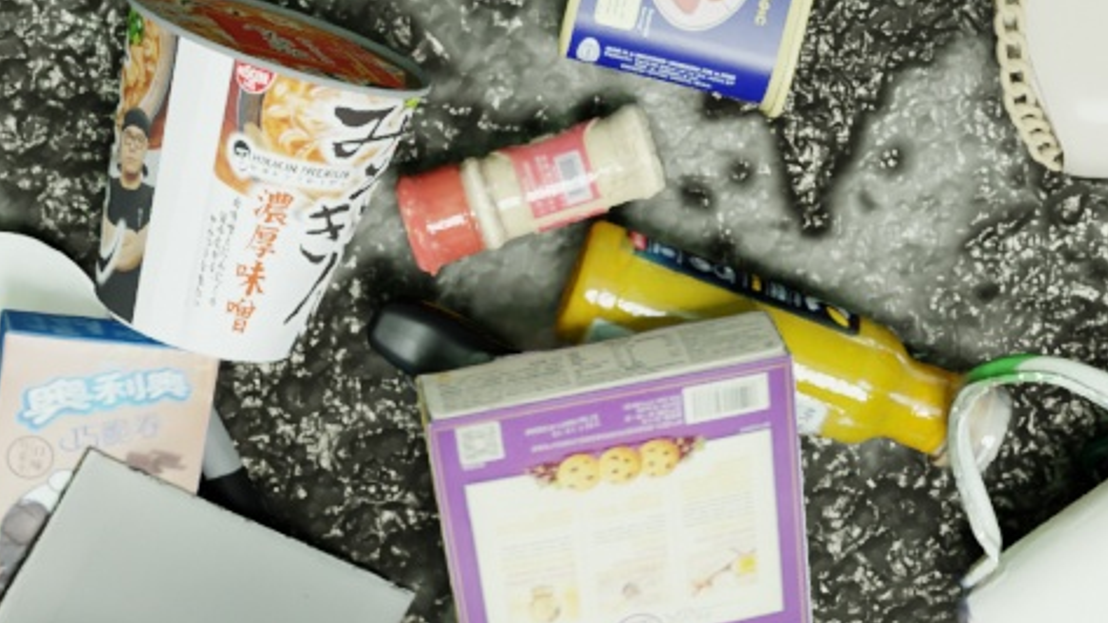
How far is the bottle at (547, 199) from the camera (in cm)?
88.5
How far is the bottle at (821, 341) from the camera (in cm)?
88.7
